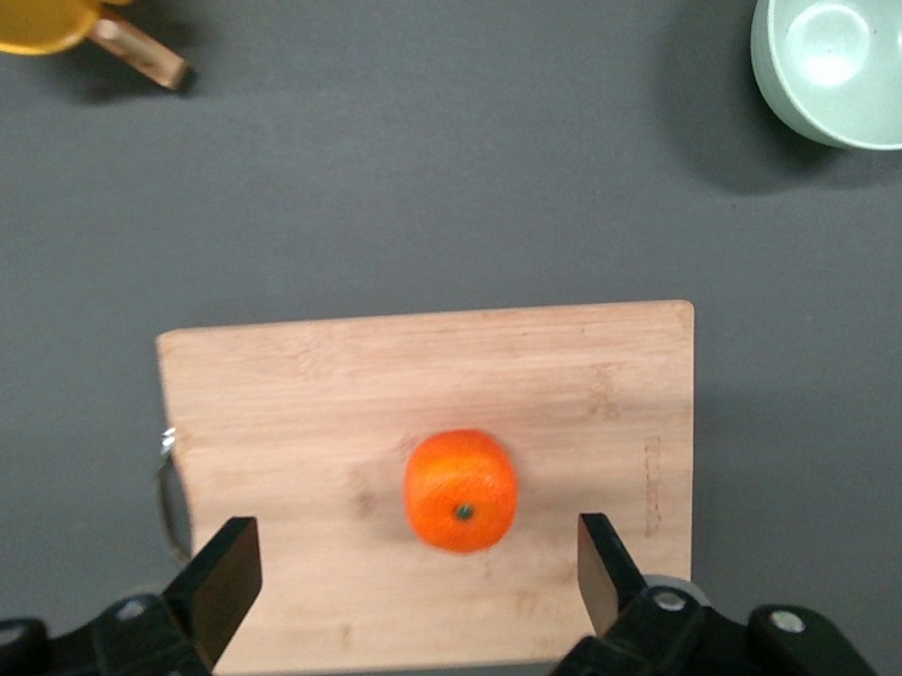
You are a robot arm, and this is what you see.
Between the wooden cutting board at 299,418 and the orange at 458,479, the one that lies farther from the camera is the wooden cutting board.
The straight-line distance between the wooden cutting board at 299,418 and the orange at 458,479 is 5 inches.
